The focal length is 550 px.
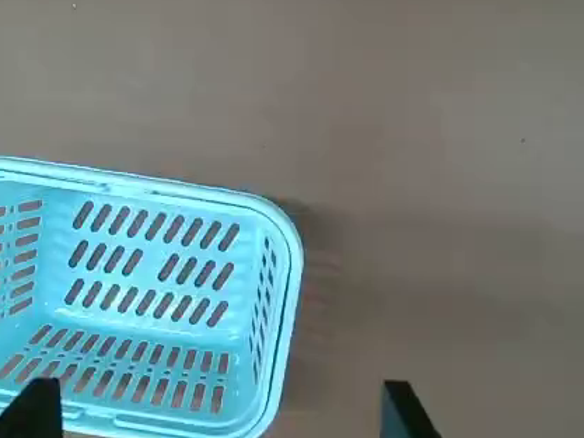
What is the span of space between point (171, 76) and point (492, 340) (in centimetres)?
49.2

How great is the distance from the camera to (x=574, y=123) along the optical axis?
64.0 centimetres

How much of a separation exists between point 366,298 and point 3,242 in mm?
407

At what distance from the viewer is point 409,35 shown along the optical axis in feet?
2.03

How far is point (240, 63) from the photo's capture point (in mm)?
613

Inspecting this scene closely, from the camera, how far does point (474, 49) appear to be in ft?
2.05

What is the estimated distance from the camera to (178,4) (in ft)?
1.97

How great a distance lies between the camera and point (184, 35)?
1.989 ft

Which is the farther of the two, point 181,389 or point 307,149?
point 307,149

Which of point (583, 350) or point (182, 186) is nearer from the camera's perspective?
point (182, 186)

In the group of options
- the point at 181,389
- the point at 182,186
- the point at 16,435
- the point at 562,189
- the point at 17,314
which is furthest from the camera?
the point at 562,189

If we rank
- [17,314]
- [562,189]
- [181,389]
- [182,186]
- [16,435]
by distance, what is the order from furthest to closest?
[562,189], [17,314], [181,389], [182,186], [16,435]

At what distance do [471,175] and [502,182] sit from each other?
3.7 cm

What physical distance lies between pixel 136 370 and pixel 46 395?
46.4cm

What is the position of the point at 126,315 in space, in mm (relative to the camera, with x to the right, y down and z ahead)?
(-200, 117, 645)

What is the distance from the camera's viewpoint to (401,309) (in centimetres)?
66.0

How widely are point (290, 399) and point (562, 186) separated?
408mm

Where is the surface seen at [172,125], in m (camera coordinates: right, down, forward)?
(-0.138, -0.108, 0.619)

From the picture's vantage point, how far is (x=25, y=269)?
59.1cm

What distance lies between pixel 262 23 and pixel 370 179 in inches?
8.53

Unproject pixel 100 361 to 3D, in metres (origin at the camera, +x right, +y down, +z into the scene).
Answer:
(-0.205, 0.153, 0.567)

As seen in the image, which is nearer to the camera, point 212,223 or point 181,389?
point 181,389

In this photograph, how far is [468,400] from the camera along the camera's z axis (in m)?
0.68
